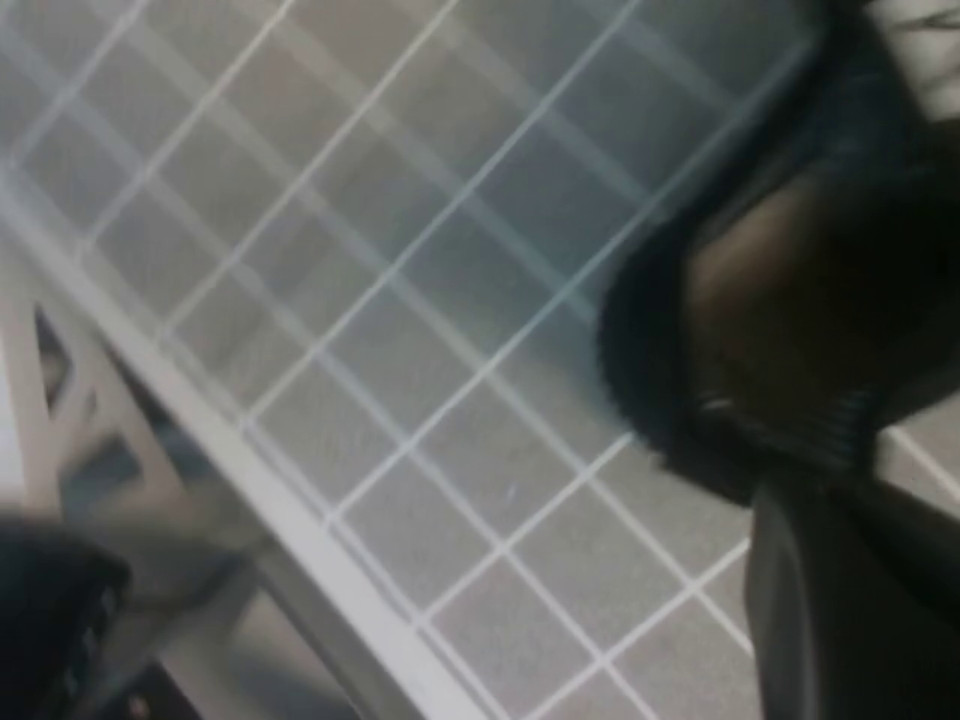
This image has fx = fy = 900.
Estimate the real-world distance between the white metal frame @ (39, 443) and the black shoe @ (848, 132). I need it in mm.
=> 303mm
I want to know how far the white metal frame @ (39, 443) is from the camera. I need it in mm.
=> 349mm
